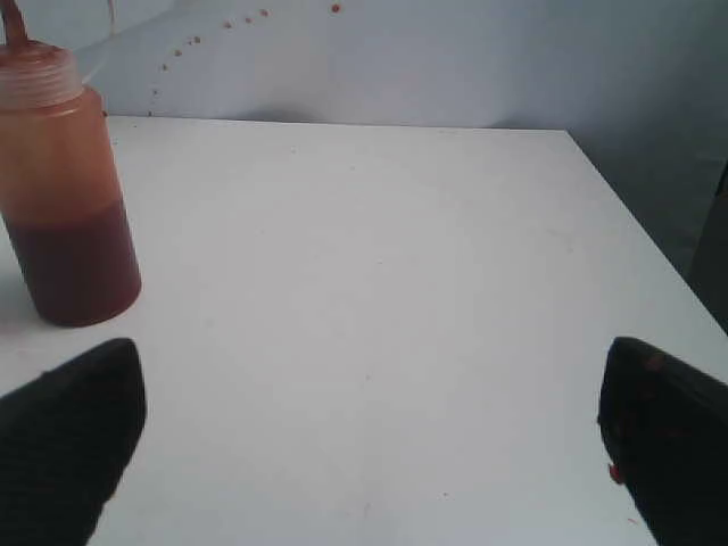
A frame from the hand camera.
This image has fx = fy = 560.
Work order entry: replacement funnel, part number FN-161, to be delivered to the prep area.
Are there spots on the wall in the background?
Yes, a trail of reddish spots.

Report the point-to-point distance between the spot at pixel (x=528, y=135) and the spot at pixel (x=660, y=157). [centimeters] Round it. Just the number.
18

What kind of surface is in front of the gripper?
A plain white tabletop.

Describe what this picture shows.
A squeeze bottle partly filled with dark red liquid stands at the left of a mostly empty white surface, with two dark gripper fingers at the lower edges and reddish spots on the pale wall behind.

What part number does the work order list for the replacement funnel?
FN-161

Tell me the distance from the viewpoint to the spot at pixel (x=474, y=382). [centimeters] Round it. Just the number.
36

